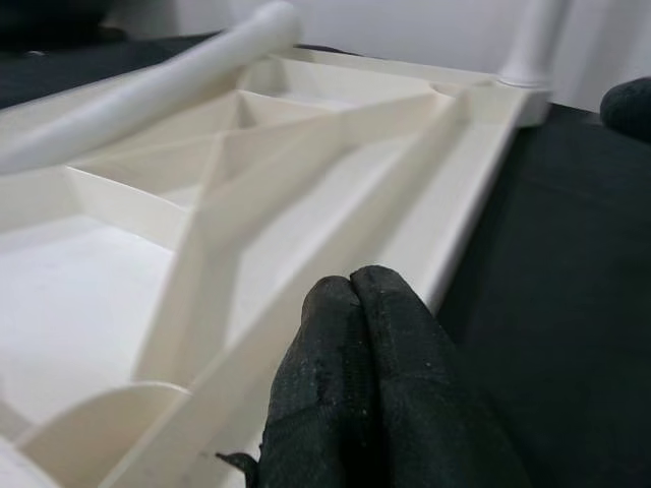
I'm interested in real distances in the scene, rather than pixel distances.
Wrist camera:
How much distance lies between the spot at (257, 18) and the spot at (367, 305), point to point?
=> 39.0 cm.
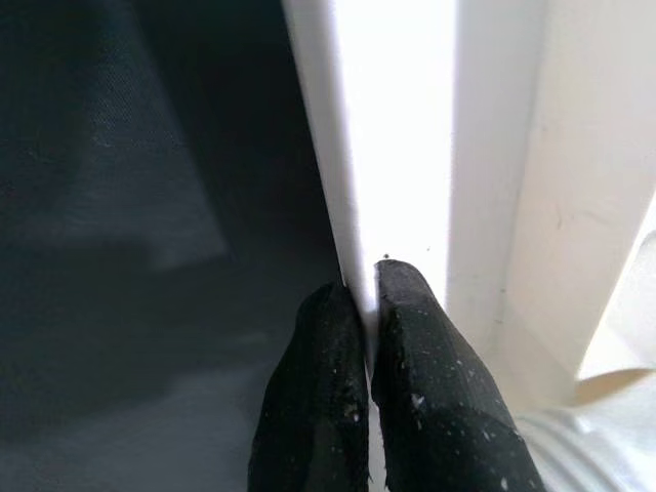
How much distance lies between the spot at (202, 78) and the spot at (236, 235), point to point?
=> 4.1 cm.
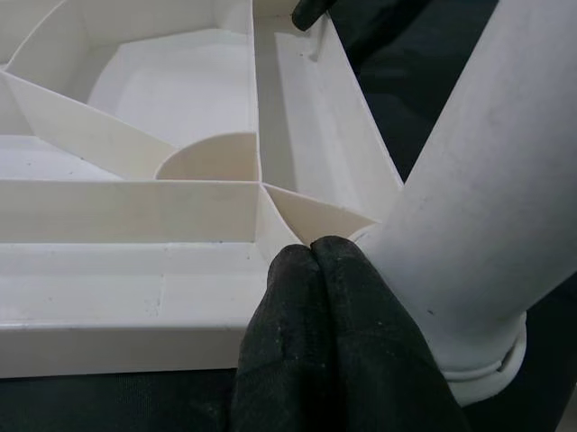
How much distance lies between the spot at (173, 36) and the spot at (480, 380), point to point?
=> 32.8 cm.
